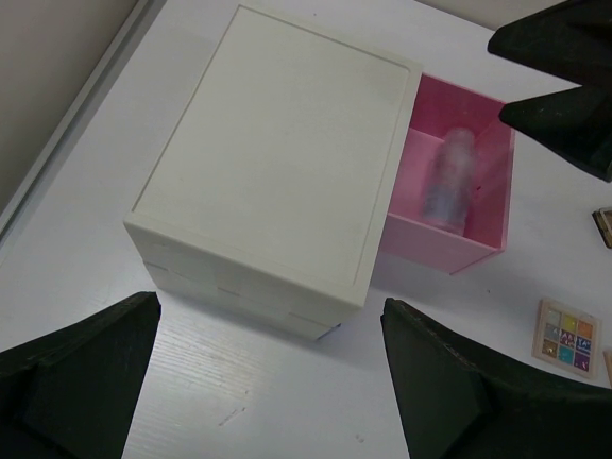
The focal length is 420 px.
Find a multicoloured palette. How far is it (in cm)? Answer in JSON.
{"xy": [566, 334], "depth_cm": 46.8}
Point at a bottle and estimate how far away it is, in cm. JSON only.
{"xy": [448, 193], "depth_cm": 37.2}
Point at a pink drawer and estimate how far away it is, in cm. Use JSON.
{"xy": [446, 106], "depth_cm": 38.9}
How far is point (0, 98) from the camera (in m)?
0.420
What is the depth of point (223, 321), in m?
0.420
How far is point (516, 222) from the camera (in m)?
0.509
